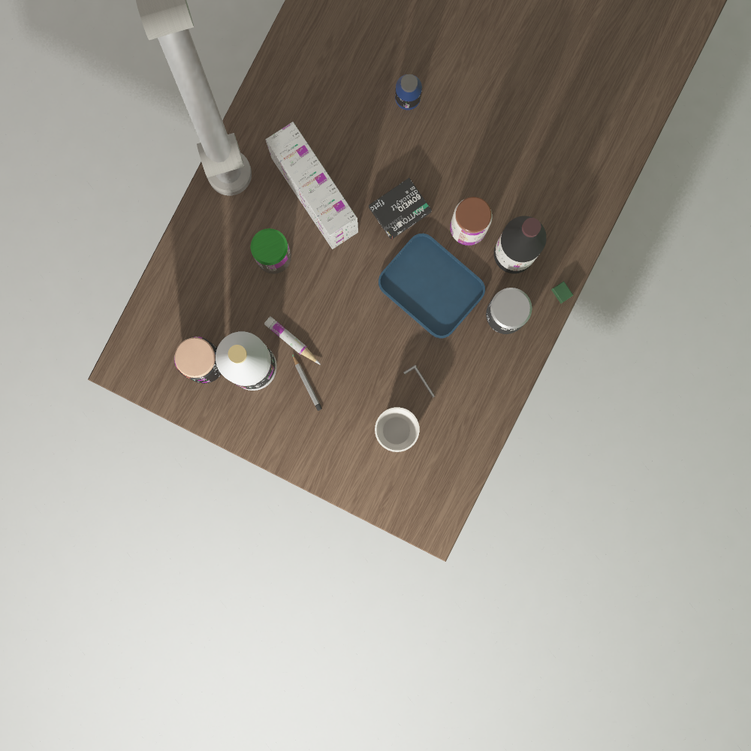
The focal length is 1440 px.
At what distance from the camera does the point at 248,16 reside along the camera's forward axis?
10.869ft

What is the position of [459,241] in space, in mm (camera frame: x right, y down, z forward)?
(156, -247, 2649)

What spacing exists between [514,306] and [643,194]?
870 mm

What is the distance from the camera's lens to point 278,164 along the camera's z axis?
2.607 meters

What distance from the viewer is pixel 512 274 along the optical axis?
2.669 meters

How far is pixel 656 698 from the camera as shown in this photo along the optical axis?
321.9 centimetres

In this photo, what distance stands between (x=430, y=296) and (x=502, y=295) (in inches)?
6.46

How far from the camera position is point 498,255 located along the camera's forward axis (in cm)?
260.4

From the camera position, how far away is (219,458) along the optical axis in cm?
325.0

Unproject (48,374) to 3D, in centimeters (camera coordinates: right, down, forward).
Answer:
(-74.1, -0.3, 326.2)

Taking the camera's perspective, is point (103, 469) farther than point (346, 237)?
Yes

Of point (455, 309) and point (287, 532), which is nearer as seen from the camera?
point (455, 309)

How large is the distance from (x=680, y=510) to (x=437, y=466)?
2.752 feet

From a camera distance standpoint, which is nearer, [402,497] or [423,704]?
[402,497]

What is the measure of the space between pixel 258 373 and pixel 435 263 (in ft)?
1.461

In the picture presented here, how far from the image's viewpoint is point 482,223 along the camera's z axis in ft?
8.310

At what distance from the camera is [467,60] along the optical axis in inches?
106.07
